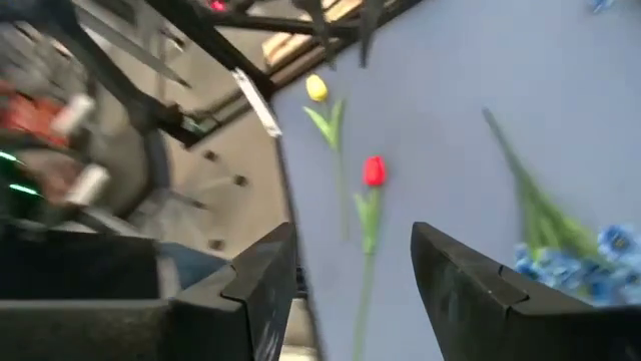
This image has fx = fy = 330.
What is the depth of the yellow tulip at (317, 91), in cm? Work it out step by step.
True span ≈ 5.5 cm
Opposite edges: (310, 77), (322, 101)
Apparent span = sqrt((322 - 310)^2 + (101 - 77)^2) = 27 px
Distance from the camera = focal length * true span / apparent span = 330 * 5.5 / 27 = 67.2 cm
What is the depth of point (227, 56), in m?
0.633
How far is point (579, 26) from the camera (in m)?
0.454
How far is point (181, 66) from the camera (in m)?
2.893
